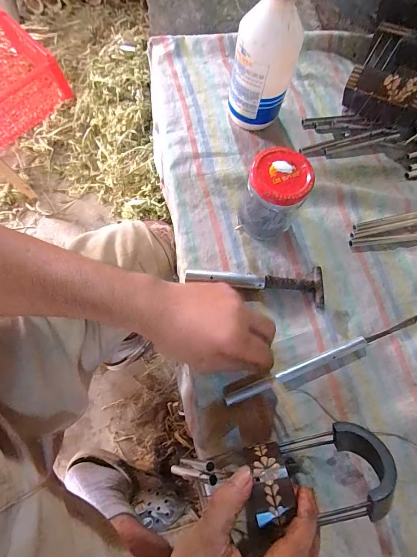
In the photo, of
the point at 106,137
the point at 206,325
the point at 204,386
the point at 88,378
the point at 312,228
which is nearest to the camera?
the point at 206,325

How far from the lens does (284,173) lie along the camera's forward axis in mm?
319

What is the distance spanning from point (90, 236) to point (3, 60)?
3.760 feet

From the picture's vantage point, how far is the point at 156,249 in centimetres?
43.2

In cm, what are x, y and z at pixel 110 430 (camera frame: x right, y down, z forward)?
(-24.8, 38.3, 80.1)

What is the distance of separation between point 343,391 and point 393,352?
7.4cm

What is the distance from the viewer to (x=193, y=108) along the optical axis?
1.498 ft

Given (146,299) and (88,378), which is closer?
(146,299)

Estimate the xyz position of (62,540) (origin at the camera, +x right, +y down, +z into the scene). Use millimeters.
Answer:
(-161, 289, 351)

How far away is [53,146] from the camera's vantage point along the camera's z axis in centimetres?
104.0

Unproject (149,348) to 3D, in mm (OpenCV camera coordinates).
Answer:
(-160, 192, 868)

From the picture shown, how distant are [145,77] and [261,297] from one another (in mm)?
844

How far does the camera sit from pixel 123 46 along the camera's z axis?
96.5 centimetres

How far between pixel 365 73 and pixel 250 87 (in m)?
0.165

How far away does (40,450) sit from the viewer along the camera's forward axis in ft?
1.217

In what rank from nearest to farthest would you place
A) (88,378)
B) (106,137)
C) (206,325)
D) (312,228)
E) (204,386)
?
(206,325)
(204,386)
(312,228)
(88,378)
(106,137)

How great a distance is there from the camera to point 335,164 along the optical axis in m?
0.438

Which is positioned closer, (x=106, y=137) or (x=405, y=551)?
(x=405, y=551)

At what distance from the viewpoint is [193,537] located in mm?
245

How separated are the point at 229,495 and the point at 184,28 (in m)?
0.646

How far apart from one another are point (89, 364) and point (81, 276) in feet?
0.714

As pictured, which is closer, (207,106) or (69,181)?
(207,106)

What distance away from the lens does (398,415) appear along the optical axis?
33.0cm
